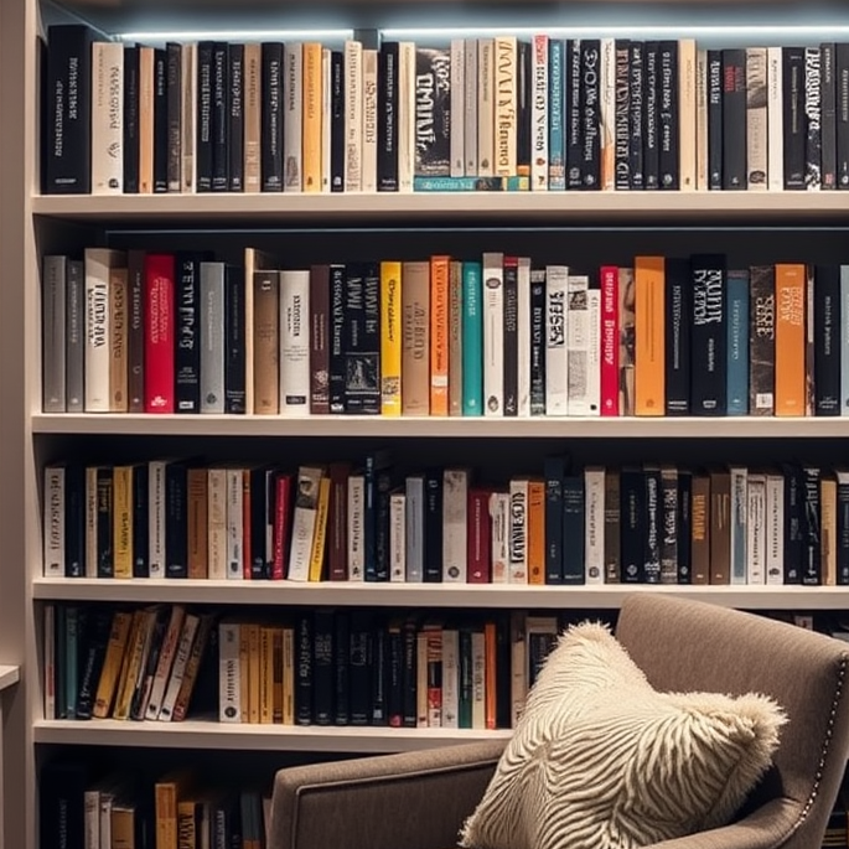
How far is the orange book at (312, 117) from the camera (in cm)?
282.2
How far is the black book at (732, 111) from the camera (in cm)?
277.9
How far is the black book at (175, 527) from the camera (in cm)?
287.7
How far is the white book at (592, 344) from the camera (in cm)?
280.5
